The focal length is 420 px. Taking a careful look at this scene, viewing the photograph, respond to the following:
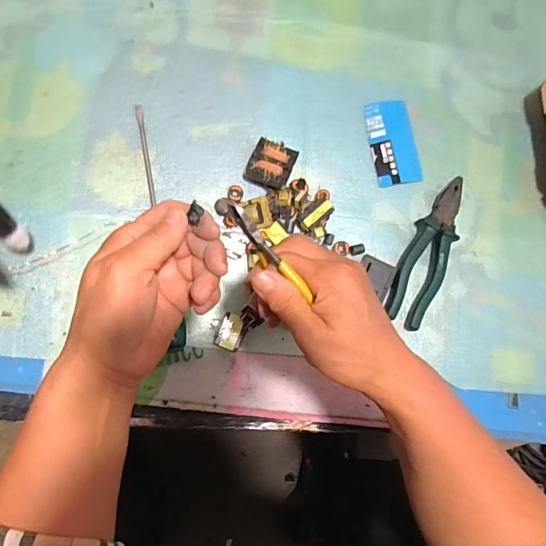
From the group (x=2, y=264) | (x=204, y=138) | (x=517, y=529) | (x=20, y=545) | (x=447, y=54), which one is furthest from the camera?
(x=447, y=54)

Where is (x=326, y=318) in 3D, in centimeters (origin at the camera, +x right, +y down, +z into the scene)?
(3.4, 2.9, 26.7)

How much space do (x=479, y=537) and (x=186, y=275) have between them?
26.2 centimetres

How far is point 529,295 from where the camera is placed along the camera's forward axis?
0.551 metres

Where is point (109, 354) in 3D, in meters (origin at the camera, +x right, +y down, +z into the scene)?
(-0.097, 0.048, 0.241)

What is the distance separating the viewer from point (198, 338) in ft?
1.556

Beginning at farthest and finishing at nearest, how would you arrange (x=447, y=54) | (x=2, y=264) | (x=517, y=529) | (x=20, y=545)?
(x=447, y=54), (x=2, y=264), (x=517, y=529), (x=20, y=545)

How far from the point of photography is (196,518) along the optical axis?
2.332 feet

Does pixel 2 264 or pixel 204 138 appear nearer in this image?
pixel 2 264

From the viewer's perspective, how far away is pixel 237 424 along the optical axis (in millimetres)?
480

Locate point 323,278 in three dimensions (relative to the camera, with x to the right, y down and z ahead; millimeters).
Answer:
(32, 4, 273)

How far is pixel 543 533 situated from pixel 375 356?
16.3 centimetres

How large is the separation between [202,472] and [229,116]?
0.587 meters

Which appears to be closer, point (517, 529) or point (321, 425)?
point (517, 529)

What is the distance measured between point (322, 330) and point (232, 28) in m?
0.441

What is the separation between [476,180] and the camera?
55.1 cm

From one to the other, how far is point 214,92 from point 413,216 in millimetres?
289

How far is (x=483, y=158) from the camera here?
55.7cm

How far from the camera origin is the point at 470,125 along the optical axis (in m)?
0.565

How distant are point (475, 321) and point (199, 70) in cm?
45.8

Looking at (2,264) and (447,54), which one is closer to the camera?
(2,264)

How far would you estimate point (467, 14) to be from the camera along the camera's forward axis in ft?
1.912

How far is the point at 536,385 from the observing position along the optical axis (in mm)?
529
